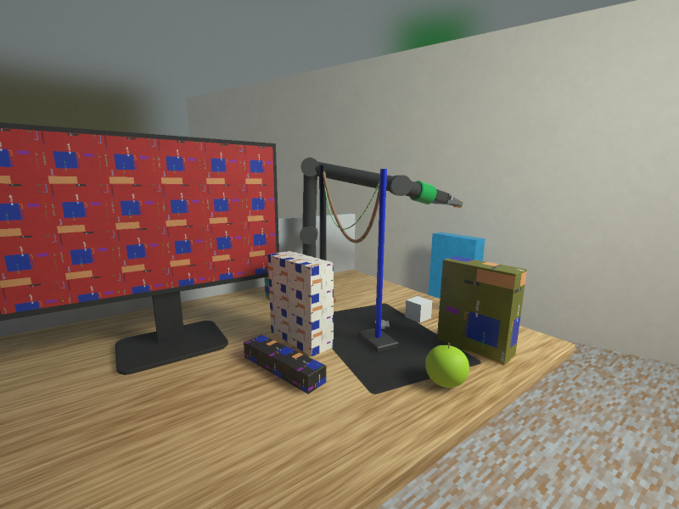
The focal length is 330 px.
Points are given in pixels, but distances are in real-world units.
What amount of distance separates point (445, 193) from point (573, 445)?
1548 mm

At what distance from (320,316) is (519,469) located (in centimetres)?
147.0

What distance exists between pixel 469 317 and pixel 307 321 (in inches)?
14.20

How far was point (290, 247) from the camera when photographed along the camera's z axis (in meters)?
1.249

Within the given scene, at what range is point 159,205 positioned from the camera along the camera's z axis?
2.296ft

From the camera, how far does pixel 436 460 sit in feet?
1.600

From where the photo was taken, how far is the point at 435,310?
997 mm

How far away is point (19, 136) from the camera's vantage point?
56.2 cm

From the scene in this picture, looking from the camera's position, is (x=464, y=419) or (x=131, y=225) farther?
(x=131, y=225)

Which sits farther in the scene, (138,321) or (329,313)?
(138,321)

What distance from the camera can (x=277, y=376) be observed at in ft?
2.128

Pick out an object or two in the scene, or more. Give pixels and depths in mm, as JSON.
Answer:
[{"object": "box", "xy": [301, 300], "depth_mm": 720}, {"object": "monitor", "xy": [132, 227], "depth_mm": 679}]

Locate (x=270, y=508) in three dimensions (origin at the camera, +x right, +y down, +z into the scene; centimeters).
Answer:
(-8.1, 29.9, 38.8)

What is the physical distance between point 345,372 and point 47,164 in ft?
2.199

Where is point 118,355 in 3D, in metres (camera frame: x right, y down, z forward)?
(-0.472, 0.216, 0.704)

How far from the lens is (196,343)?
0.762 meters

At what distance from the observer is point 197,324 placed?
0.861m

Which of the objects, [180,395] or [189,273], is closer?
[180,395]
